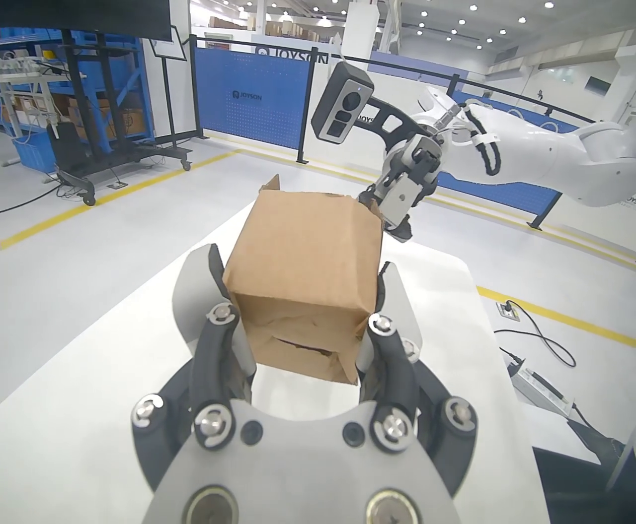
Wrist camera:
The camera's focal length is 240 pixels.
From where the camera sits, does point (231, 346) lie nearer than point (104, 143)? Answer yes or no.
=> yes
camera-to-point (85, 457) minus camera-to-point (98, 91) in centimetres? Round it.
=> approx. -159 cm
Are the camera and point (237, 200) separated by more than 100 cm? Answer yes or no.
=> yes
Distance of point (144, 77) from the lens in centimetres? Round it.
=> approx. 221 cm
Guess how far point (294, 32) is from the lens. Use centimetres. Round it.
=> approx. 370 cm
